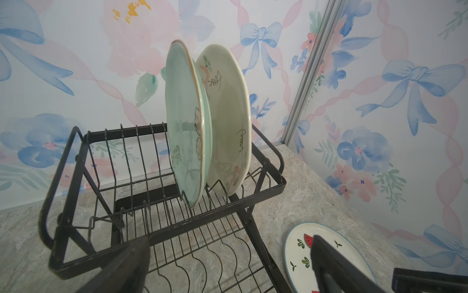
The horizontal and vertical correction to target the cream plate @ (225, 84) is 0.004m left and 0.064m up.
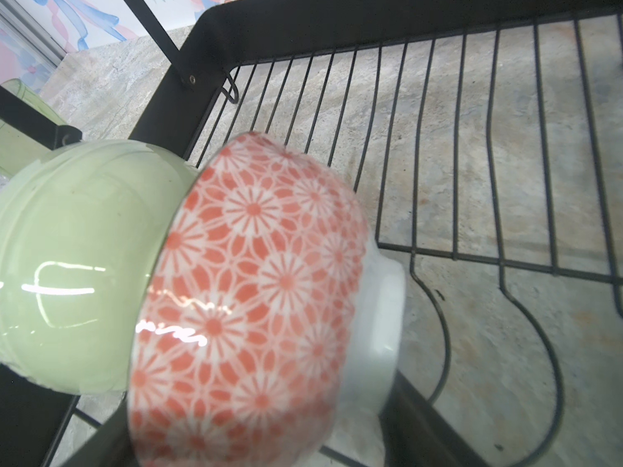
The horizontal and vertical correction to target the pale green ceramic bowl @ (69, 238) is 0.067m left and 0.040m up.
